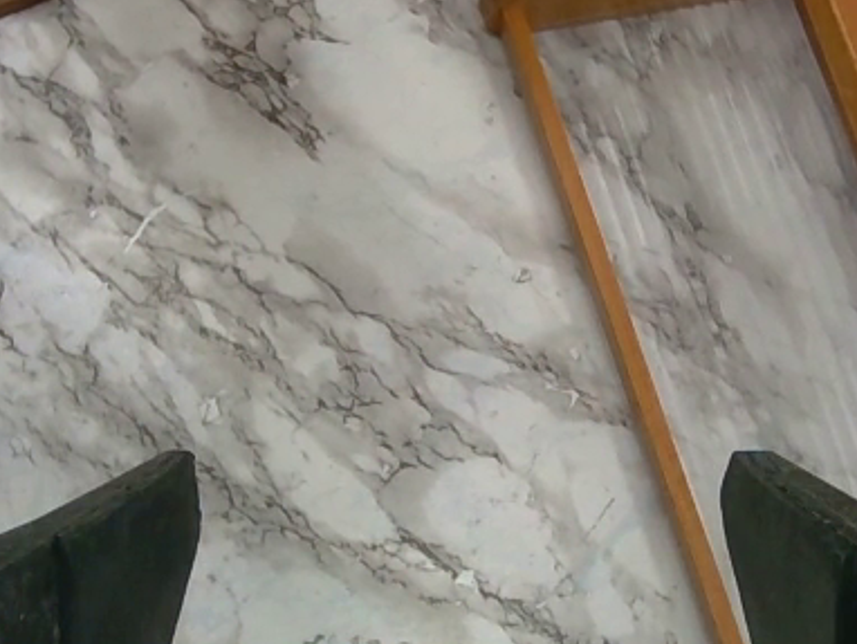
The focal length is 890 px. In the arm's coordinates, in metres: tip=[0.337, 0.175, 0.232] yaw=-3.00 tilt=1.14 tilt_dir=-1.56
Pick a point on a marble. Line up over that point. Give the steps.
Marble: pixel (220, 207)
Going straight down, the gripper lands at: (330, 529)
Error right in the image ≈ -0.050 m
Error up in the image ≈ 0.129 m
Image right, in the arm's axes = (cos(yaw), sin(yaw)) = (cos(-3.00), sin(-3.00)) = (-0.990, -0.141)
Image up, in the arm's axes = (-sin(yaw), cos(yaw)) = (0.141, -0.990)
Move = error right × image right + error up × image up = -0.050 × (-0.990, -0.141) + 0.129 × (0.141, -0.990) = (0.068, -0.121) m
Target = tip + move = (0.337, 0.175) + (0.068, -0.121) = (0.405, 0.054) m
Distance to move = √(0.068² + (-0.121)²) = 0.139 m
Lined up to begin with (within 0.02 m)? 0.139 ≥ 0.02, so no
